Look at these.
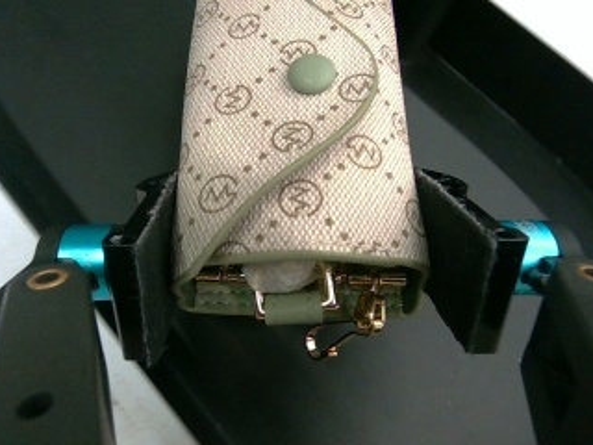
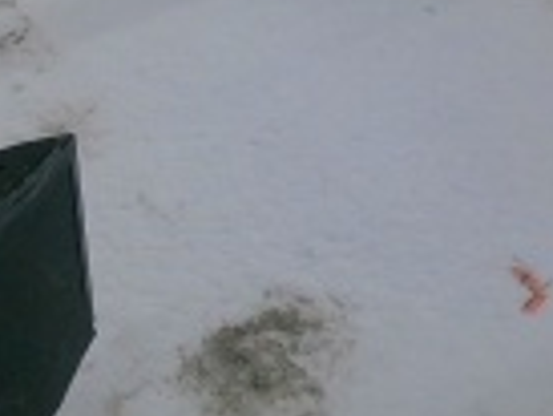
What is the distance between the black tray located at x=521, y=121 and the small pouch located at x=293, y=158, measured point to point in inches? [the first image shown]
4.1 inches
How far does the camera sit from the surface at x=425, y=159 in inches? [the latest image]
The depth is 7.7 inches.
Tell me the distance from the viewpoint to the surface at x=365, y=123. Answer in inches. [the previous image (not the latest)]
Roughly 3.7 inches.
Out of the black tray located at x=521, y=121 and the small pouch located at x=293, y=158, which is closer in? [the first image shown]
Should be the small pouch.
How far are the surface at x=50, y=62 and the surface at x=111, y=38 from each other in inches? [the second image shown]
Close to 0.7 inches.
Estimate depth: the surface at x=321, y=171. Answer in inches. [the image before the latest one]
Somewhere near 3.4 inches.
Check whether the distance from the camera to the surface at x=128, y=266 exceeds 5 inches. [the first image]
no
